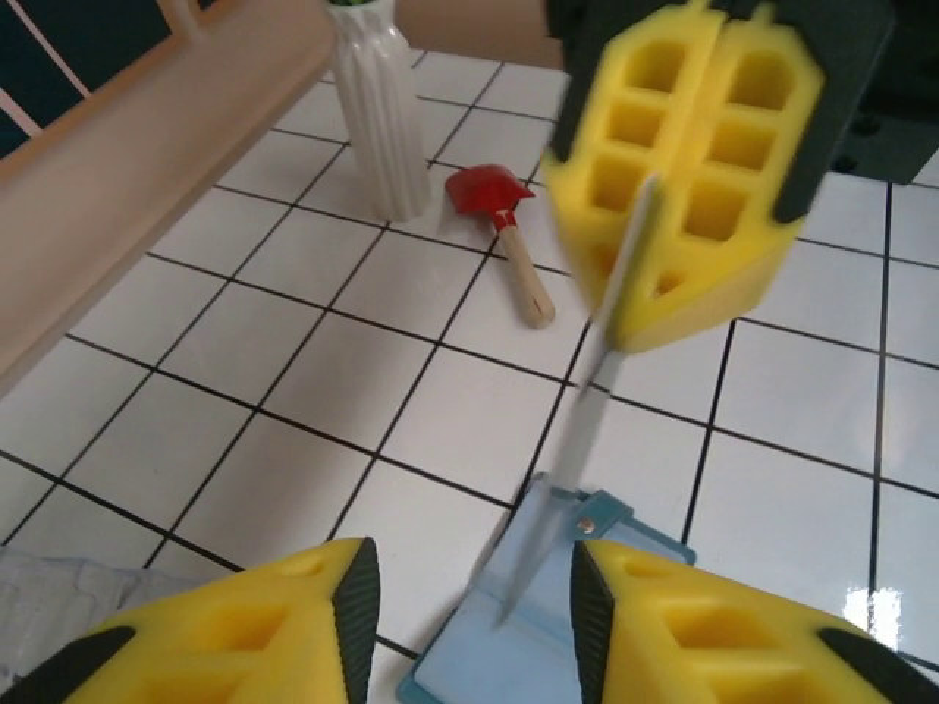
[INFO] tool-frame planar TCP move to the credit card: 27 millimeters to the right and 23 millimeters up
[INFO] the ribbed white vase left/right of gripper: Left
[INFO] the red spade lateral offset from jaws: 24 millimeters to the right
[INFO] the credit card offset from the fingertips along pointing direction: 38 millimeters
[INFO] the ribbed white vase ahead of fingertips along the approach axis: 397 millimeters
